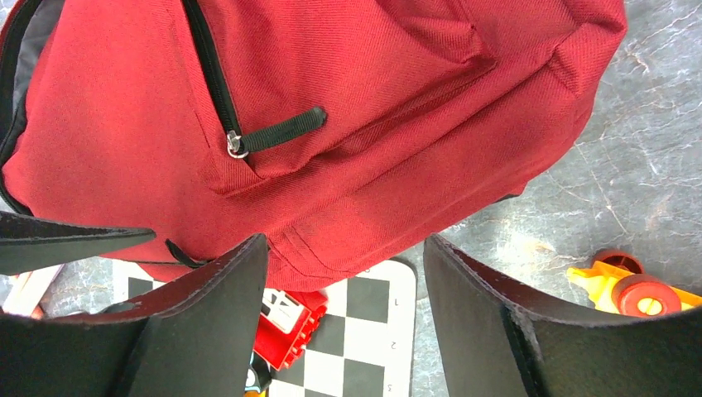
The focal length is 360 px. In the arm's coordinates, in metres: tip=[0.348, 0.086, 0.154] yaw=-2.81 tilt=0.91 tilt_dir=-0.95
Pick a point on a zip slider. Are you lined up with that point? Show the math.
Zip slider: at (233, 136)
Where the gripper would land if lowered vertically: (378, 227)
Error right in the image ≈ -0.074 m
Error up in the image ≈ 0.051 m
Image right, in the arm's axes = (cos(yaw), sin(yaw)) = (cos(-2.81), sin(-2.81)) = (-0.946, -0.326)
Image up, in the arm's axes = (-sin(yaw), cos(yaw)) = (0.326, -0.946)
Move = error right × image right + error up × image up = -0.074 × (-0.946, -0.326) + 0.051 × (0.326, -0.946) = (0.087, -0.024) m
Target = tip + move = (0.348, 0.086) + (0.087, -0.024) = (0.435, 0.062) m
Length of the move = √(0.087² + (-0.024)²) = 0.090 m
Lined up (within 0.02 m)? 0.090 ≥ 0.02, so no
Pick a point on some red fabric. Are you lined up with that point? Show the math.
Red fabric: at (452, 82)
Where the gripper would land if lowered vertically: (378, 227)
Error right in the image ≈ 0.040 m
Error up in the image ≈ 0.072 m
Image right, in the arm's axes = (cos(yaw), sin(yaw)) = (cos(-2.81), sin(-2.81)) = (-0.946, -0.326)
Image up, in the arm's axes = (-sin(yaw), cos(yaw)) = (0.326, -0.946)
Move = error right × image right + error up × image up = 0.040 × (-0.946, -0.326) + 0.072 × (0.326, -0.946) = (-0.014, -0.081) m
Target = tip + move = (0.348, 0.086) + (-0.014, -0.081) = (0.334, 0.005) m
Length of the move = √((-0.014)² + (-0.081)²) = 0.082 m
Lined up (within 0.02 m)? 0.082 ≥ 0.02, so no
